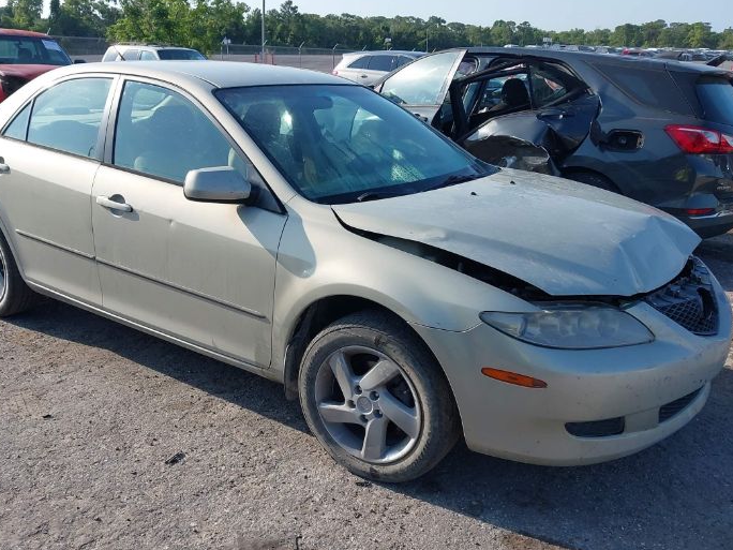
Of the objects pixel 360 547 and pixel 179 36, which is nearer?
pixel 360 547

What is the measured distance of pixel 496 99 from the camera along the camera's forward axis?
23.7 ft

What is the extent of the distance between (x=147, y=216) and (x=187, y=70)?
884mm

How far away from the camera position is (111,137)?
408 cm

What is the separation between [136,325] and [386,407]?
1588 mm

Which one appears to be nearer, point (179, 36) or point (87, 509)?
point (87, 509)

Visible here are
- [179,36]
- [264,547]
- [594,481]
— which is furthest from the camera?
[179,36]

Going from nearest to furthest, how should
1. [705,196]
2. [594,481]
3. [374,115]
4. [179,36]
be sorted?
[594,481], [374,115], [705,196], [179,36]

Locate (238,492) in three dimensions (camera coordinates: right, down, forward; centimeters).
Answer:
(-54, 91, 320)

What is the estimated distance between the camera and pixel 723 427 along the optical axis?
153 inches

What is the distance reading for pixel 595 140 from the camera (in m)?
6.41

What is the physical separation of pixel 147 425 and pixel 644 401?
228 cm

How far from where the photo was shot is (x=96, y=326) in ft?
16.3

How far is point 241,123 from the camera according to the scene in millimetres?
3706

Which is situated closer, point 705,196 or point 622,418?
point 622,418

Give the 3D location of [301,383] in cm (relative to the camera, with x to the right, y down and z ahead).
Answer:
(-29, 48, 341)

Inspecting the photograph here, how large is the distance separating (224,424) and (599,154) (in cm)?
406

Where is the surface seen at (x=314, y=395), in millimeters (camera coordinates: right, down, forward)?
(-230, 530, 3386)

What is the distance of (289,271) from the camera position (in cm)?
336

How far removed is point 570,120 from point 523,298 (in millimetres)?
3954

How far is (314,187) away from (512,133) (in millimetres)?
3439

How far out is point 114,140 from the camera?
4.07m

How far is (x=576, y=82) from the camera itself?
6667 mm
